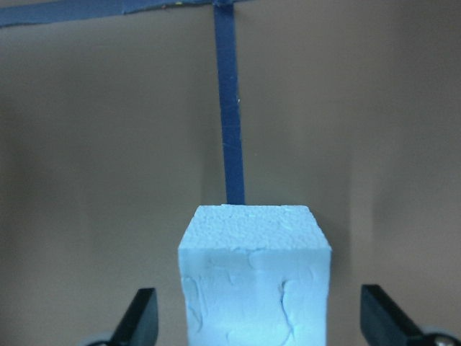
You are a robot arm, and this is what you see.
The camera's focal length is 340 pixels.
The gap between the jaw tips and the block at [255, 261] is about 1.7 inches.
